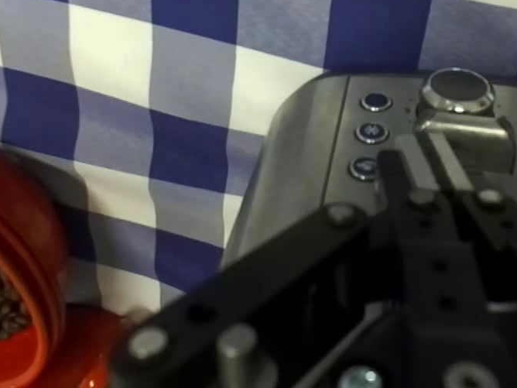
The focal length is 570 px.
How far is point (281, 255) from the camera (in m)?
0.11
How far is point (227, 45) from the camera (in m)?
0.27
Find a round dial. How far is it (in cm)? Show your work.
Position in the image: (457, 90)
Edges: (421, 91), (493, 91)
Size in pixels = 493 - 421 = 72 px
Real size ≈ 2.3 cm
Distance = focal length × real size / size in pixels = 570 × 2.3 / 72 = 18.2 cm
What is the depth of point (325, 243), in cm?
11.0
